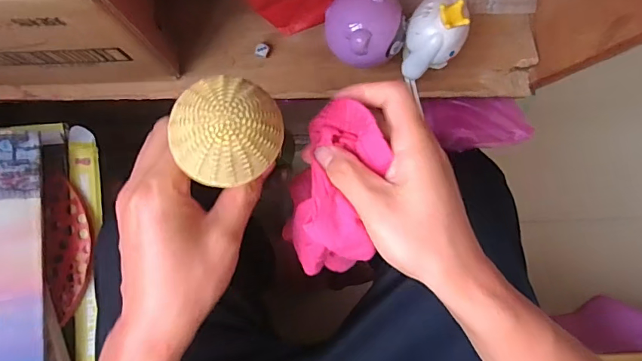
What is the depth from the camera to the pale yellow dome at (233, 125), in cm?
25.0
